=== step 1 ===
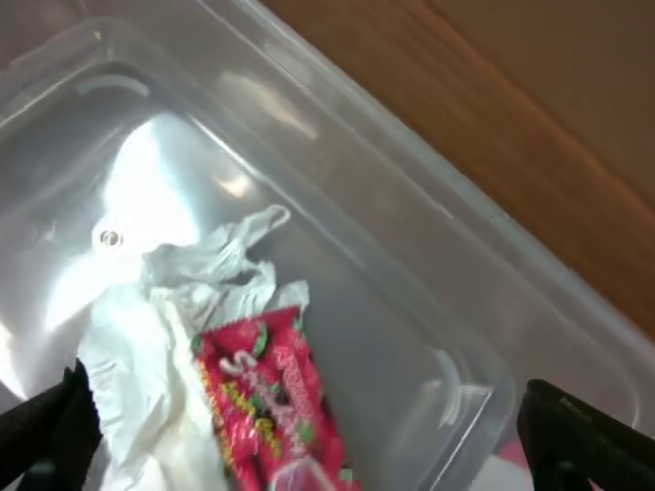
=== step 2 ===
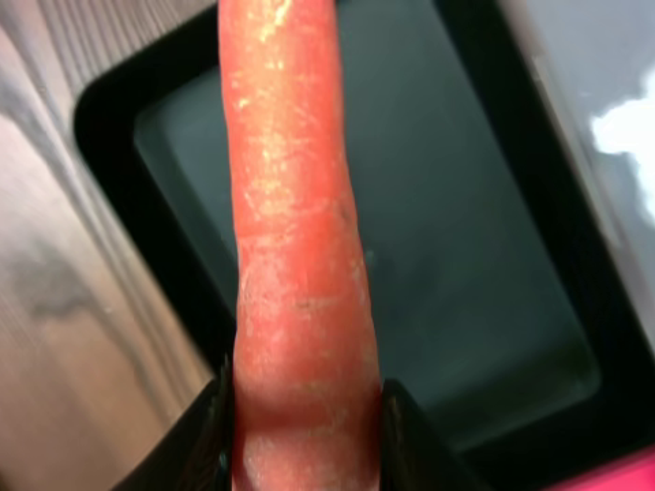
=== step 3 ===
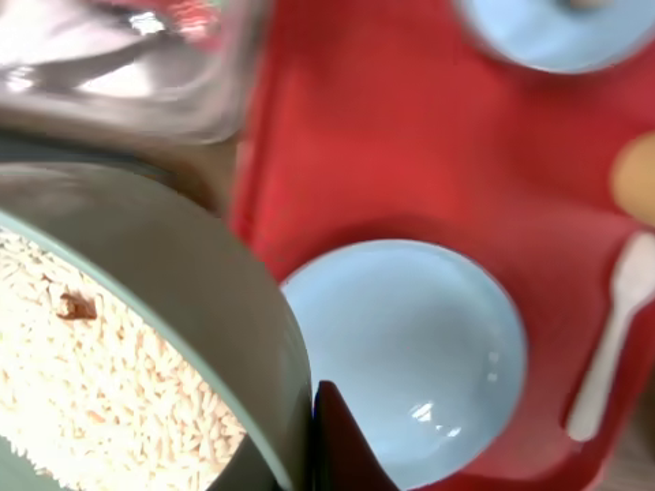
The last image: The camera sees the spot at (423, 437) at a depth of 32.2 centimetres.
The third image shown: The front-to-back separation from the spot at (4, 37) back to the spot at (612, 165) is 6.7 centimetres.
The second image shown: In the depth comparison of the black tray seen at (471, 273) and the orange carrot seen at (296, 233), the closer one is the orange carrot.
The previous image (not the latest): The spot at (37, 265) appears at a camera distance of 24.0 centimetres.
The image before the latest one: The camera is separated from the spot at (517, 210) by 22.8 centimetres.
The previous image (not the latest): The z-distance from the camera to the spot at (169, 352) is 24.8 centimetres.
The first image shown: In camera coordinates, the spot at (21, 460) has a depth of 7.0 centimetres.
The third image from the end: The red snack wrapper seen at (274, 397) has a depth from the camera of 19.1 centimetres.
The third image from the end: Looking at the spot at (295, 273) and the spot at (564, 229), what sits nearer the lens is the spot at (295, 273).
